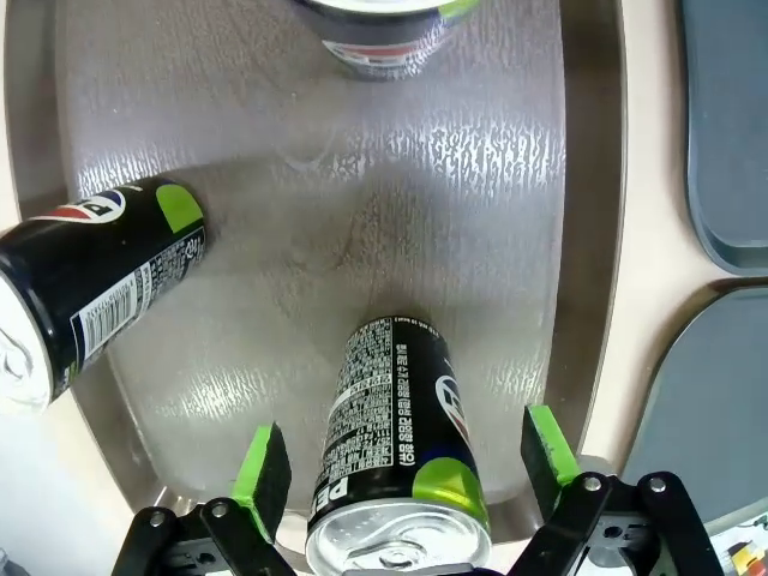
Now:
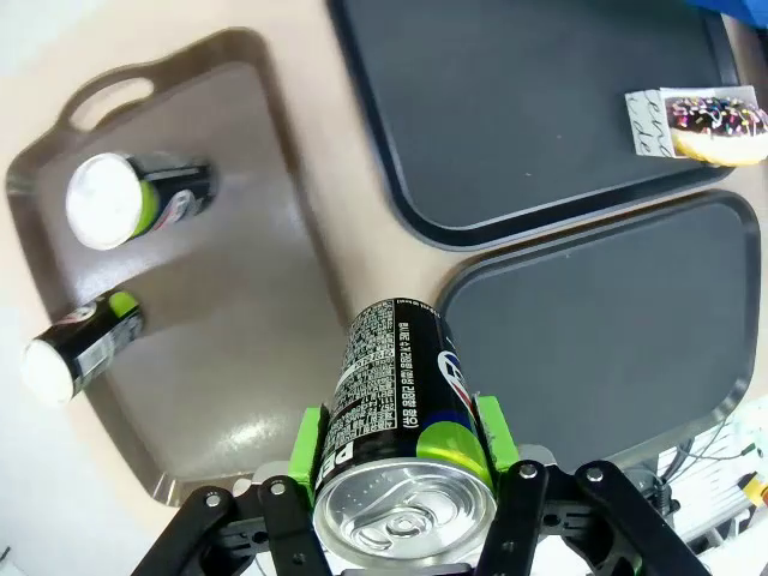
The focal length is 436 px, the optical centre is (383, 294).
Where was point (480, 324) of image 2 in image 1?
[696, 367]
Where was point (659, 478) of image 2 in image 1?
hidden
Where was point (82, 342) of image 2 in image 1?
[90, 276]
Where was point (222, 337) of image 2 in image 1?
[350, 311]
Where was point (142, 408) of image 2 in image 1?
[151, 391]
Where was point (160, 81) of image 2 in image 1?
out of view
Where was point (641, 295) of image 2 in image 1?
out of view
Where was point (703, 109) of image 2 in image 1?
out of view
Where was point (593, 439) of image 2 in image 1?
[707, 506]
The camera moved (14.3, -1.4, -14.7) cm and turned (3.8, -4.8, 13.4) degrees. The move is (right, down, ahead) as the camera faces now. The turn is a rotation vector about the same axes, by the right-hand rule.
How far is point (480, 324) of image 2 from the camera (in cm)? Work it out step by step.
Same point in image 1: (696, 367)
Lens distortion: too large to triangulate
Depth ≈ 35.0 cm
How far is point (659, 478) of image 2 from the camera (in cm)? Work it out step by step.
Same point in image 1: hidden, so can't triangulate
Depth ≈ 58.2 cm
